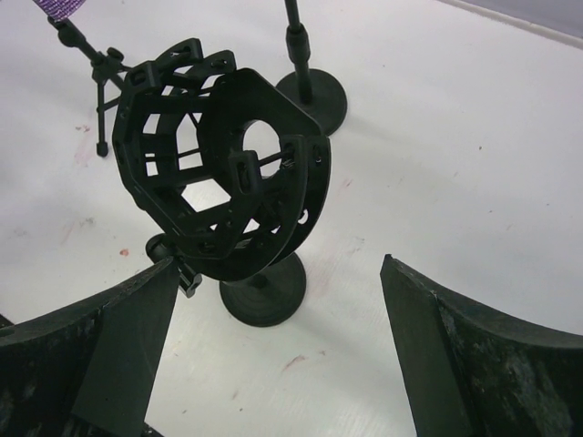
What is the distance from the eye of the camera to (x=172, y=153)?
192 millimetres

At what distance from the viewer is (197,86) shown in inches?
6.94

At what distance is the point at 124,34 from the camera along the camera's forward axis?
0.58 m

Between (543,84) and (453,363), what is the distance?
0.54 meters

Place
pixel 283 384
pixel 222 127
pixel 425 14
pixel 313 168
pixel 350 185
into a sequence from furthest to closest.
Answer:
pixel 425 14
pixel 350 185
pixel 283 384
pixel 222 127
pixel 313 168

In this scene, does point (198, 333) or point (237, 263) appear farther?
point (198, 333)

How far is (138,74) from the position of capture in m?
0.14

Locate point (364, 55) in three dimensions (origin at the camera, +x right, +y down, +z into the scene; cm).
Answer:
(10.4, -24.1, 52.1)

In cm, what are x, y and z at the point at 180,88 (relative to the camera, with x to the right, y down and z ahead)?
(-5.5, -6.4, 17.2)

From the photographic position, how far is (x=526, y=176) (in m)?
0.45

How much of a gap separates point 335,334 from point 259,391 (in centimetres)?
11.4

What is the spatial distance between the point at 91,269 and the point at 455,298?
51.1 centimetres

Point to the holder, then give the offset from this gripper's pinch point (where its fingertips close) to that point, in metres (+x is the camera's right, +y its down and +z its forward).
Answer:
[219,174], offset (-0.036, -0.045, 0.050)

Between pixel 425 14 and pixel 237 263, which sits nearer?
pixel 237 263

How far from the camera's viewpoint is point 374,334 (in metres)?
0.43

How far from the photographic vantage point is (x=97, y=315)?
0.09 m

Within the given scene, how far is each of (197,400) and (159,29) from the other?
1.834ft

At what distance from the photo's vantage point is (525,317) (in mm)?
413
